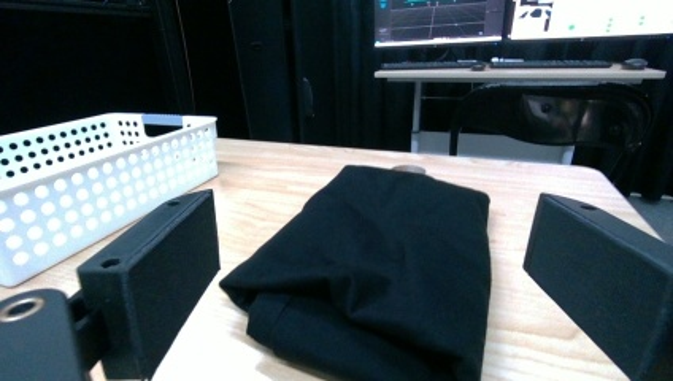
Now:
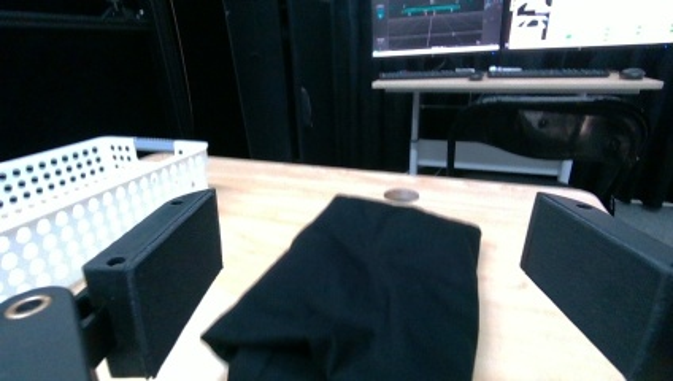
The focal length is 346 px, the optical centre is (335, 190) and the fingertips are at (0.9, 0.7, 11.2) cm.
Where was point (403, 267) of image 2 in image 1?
[416, 226]
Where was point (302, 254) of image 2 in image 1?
[315, 213]
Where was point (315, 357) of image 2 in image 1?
[334, 297]
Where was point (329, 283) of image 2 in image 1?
[344, 237]
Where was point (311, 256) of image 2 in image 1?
[325, 215]
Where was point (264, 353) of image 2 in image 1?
[282, 297]
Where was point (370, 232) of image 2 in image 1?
[381, 196]
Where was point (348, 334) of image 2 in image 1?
[366, 277]
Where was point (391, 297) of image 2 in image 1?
[405, 251]
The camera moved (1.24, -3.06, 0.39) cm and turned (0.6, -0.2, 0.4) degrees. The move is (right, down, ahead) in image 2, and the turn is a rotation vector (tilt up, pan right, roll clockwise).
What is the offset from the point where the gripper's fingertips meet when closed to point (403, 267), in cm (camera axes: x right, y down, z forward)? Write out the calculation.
Same point in image 1: (416, 226)
Lens distortion: small
With the camera's turn undone = (416, 226) rotated by (-0.6, 0.2, -0.4) degrees = (418, 229)
Parallax in y = 229 − 267 = -38 px
Pixels from centre = 229 − 190 = 39 px
Depth = (focal length × move down − pixels from centre × move ahead) / parallax = (346 × (-3.06) − 39 × 0.39) / (-38) = (-1058.76 − 15.21) / (-38) = -1073.97 / (-38) = 28.3 cm
Right of the camera = (x − centre x) × depth / focal length = (403 − 335) × 28.3 / 346 = 5.6 cm
Down from the camera = (y − centre y) × depth / focal length = (267 − 190) × 28.3 / 346 = 6.3 cm
From the fingertips = (right, down, depth) − fingertips = (5.6, 6.3, 28.3) − (0.9, 0.7, 11.2) = (4.7, 5.6, 17.1) cm
Would the fingertips close on that exact spot? no
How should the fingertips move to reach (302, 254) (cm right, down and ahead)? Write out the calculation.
Same point in image 1: (315, 213)
Lens distortion: small
With the camera's turn undone = (315, 213) rotated by (-0.6, 0.2, -0.4) degrees = (316, 217)
Parallax in y = 217 − 254 = -37 px
Pixels from centre = 217 − 190 = 27 px
Depth = (focal length × move down − pixels from centre × move ahead) / parallax = (346 × (-3.06) − 27 × 0.39) / (-37) = (-1058.76 − 10.53) / (-37) = -1069.29 / (-37) = 28.9 cm
Right of the camera = (x − centre x) × depth / focal length = (302 − 335) × 28.9 / 346 = -2.8 cm
Down from the camera = (y − centre y) × depth / focal length = (254 − 190) × 28.9 / 346 = 5.3 cm
From the fingertips = (right, down, depth) − fingertips = (-2.8, 5.3, 28.9) − (0.9, 0.7, 11.2) = (-3.7, 4.6, 17.7) cm
Would the fingertips close on that exact spot? no
